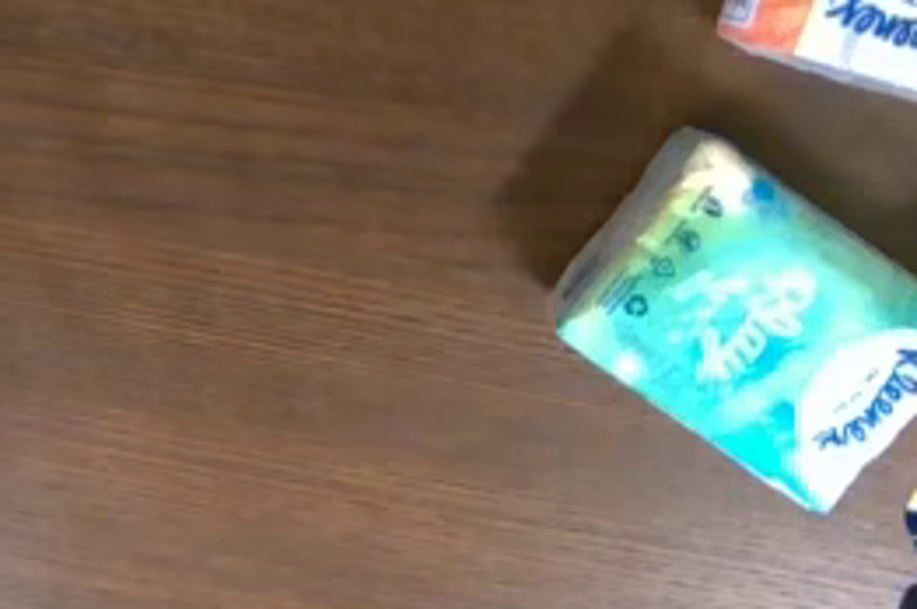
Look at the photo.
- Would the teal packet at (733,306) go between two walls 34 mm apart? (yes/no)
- no
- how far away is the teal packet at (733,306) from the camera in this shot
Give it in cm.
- The camera sees the teal packet at (733,306) at a depth of 23.6 cm.
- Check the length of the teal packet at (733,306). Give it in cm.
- At its longest, the teal packet at (733,306) measures roughly 7.5 cm.
